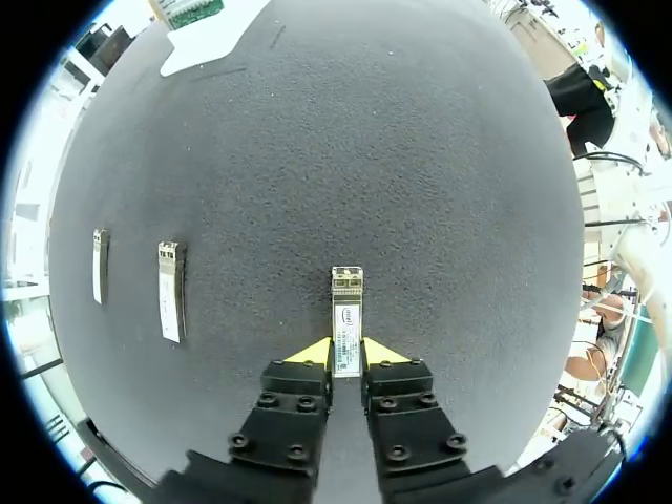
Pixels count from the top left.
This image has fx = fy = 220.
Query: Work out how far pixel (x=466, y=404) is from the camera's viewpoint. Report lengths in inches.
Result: 4.5 in
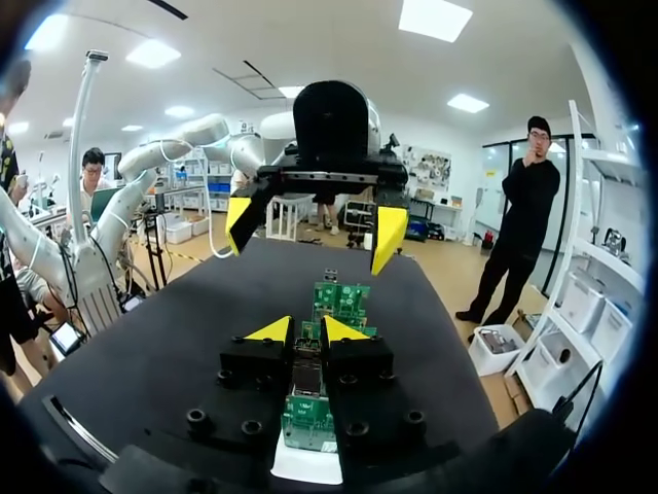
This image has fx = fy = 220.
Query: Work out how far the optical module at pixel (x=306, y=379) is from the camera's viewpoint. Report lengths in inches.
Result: 3.9 in
